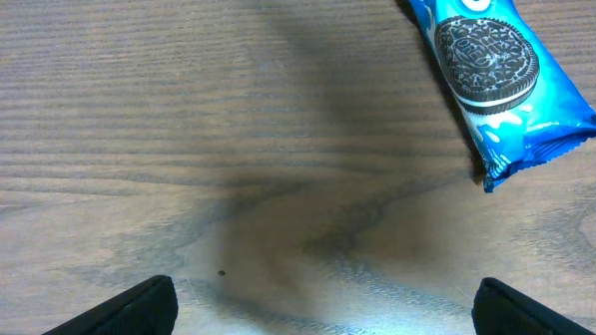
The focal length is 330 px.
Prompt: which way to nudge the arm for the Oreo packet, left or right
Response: right

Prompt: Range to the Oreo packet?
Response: 5 in

